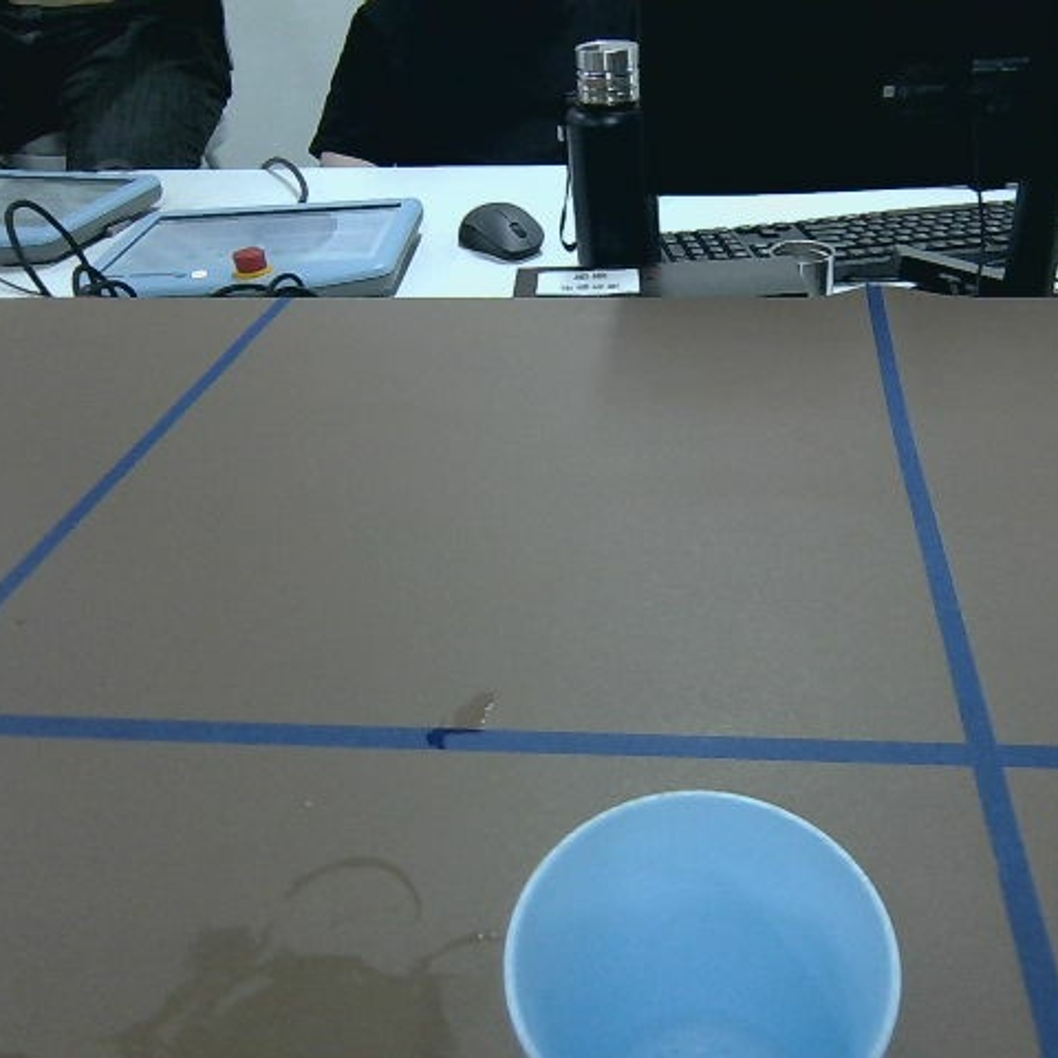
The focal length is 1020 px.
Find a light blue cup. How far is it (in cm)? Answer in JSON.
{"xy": [697, 924], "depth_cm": 24.5}
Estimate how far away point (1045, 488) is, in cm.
47.7
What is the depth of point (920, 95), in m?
0.72
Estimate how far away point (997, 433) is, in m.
0.52
